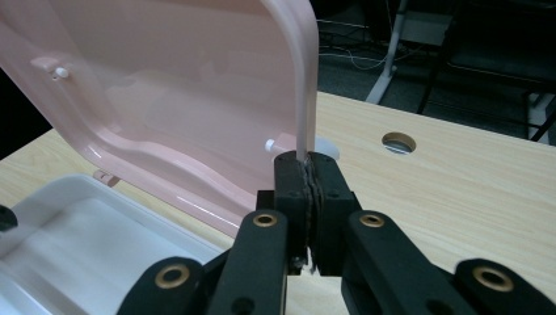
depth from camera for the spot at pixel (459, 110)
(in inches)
59.5 in
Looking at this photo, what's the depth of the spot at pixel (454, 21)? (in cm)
105.4 cm
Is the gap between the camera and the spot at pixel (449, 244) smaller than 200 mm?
No
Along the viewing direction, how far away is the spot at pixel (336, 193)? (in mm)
79 mm
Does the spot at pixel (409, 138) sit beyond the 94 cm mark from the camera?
No
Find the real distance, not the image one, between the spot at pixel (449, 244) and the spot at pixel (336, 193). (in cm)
30.7 cm
